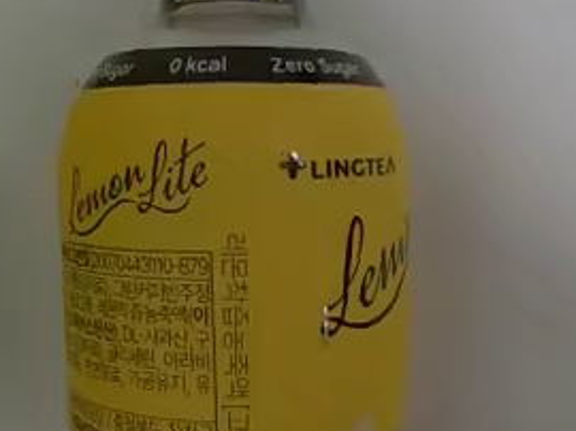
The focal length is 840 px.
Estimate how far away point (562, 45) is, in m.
0.175
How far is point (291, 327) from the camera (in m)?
0.128
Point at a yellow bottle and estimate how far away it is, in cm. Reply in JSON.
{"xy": [233, 235], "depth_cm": 12.5}
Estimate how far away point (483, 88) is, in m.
0.178
